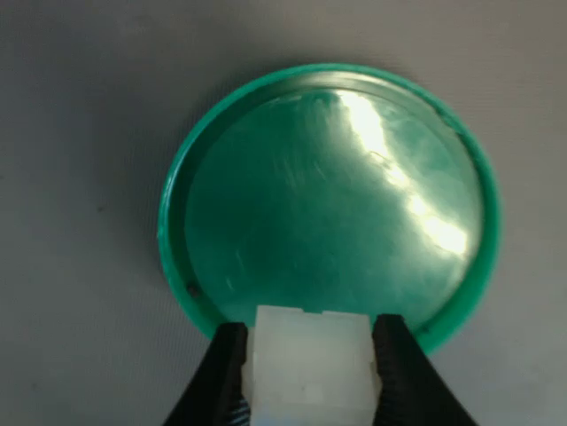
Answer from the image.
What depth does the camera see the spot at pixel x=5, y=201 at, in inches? 6 inches
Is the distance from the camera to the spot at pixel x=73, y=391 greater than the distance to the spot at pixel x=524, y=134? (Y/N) Y
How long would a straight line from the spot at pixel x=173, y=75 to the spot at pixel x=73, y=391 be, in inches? 4 inches
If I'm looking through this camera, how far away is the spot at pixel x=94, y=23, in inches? 5 inches
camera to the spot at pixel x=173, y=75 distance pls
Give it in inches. 5 inches
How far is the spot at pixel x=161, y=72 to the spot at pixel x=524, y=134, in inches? 4 inches
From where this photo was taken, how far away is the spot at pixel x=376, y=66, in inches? 5 inches
